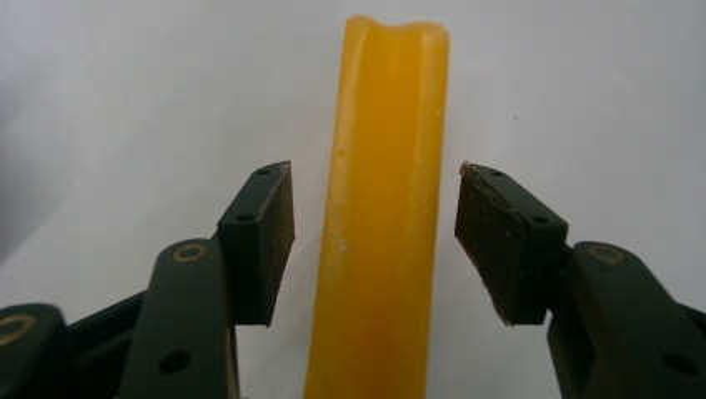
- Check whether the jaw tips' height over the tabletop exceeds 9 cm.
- no
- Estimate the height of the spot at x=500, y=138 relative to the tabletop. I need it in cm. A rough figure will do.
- around 0 cm
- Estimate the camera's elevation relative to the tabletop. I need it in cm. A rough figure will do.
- around 16 cm
